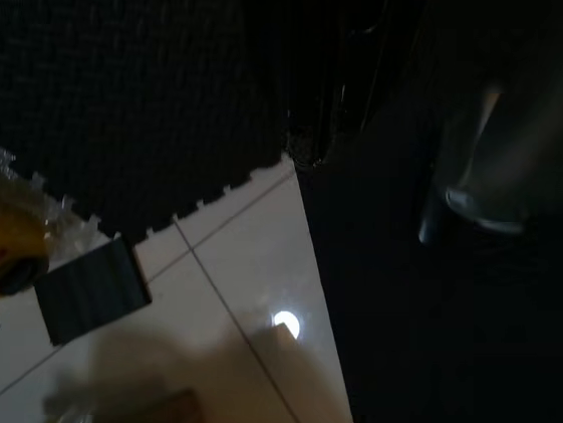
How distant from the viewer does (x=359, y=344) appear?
0.594 metres

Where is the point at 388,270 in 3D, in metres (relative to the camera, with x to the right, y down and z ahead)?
(0.161, 0.089, 0.594)

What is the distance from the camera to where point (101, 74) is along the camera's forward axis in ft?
1.592

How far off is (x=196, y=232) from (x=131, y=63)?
0.937ft

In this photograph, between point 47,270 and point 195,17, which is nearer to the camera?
point 195,17

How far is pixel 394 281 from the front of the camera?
591mm

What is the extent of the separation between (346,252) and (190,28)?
37.8 cm

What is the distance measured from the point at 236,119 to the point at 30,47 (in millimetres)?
260

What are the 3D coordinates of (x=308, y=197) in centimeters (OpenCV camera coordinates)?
(4.3, -2.2, 63.2)

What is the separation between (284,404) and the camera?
612 millimetres

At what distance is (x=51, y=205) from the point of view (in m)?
0.653

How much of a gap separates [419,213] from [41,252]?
63.4 centimetres

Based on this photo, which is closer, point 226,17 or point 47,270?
point 226,17

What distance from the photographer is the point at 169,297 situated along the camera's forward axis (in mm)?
666

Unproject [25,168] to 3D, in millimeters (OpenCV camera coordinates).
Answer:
(-351, -59, 541)

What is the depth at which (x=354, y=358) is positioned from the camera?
59.4 cm

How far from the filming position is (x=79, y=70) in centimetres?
47.6

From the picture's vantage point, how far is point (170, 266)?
2.203 feet

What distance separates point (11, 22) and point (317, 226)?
1.514 ft

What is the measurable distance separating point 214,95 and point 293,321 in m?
0.357
